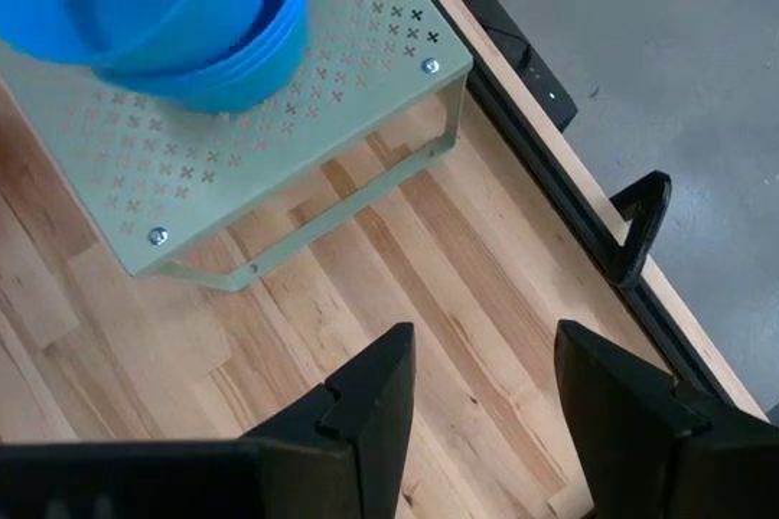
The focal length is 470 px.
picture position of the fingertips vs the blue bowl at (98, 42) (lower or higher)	Lower
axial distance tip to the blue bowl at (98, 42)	9.6 cm
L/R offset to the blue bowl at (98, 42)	Left: 14.1 cm
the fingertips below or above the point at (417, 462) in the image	Above
